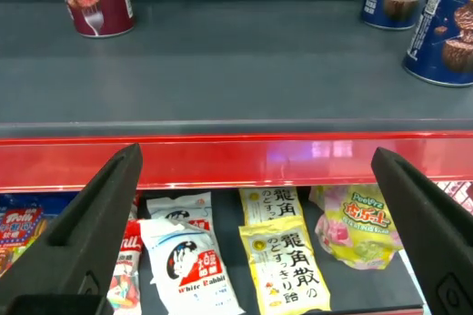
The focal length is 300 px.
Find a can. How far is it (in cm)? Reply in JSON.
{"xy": [103, 17], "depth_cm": 28.0}
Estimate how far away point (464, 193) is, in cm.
41.8
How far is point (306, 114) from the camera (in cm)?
20.4
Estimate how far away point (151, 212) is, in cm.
55.5
